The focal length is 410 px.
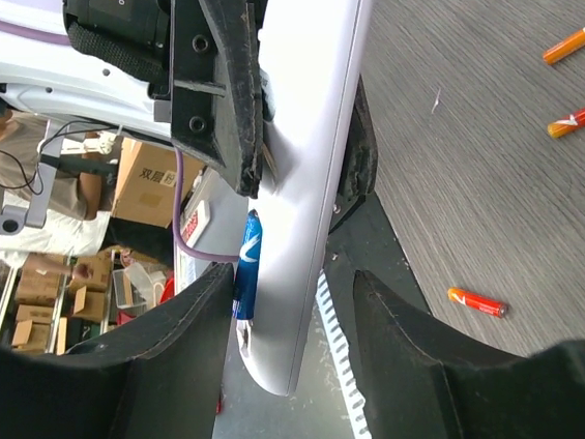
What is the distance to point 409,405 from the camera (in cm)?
7.0

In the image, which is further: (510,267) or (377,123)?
(377,123)

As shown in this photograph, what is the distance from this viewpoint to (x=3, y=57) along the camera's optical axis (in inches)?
11.79

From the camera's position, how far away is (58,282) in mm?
3634

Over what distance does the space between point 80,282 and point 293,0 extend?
4117 mm

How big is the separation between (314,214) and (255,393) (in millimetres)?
469

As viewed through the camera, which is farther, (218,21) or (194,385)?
(218,21)

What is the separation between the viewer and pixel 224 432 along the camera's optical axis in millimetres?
566

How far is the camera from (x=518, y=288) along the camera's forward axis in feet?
0.864

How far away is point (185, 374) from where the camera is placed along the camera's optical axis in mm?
84

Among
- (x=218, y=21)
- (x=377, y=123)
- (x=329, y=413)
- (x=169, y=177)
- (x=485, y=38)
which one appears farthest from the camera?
(x=169, y=177)

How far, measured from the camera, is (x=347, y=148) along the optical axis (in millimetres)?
107

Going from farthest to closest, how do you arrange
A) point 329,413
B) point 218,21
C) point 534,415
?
point 329,413
point 218,21
point 534,415

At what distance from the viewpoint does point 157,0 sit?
21.1 centimetres

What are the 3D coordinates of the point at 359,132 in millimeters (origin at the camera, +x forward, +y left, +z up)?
(107, -18, 23)

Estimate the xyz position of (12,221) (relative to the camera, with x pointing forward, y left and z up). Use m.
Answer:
(0.714, 0.490, -0.003)

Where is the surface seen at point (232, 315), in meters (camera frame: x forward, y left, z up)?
(0.143, 0.021, -0.034)

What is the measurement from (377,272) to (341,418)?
142 mm

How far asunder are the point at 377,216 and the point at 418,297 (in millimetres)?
96

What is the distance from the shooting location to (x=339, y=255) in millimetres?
430

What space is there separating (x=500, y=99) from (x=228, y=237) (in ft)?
1.626

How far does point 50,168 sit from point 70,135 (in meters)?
0.071

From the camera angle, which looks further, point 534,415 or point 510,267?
point 510,267
